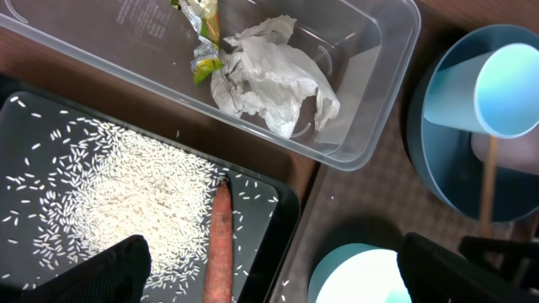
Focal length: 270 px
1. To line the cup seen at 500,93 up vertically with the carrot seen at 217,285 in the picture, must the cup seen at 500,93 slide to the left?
yes
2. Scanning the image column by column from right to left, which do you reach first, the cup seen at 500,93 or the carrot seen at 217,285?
the cup
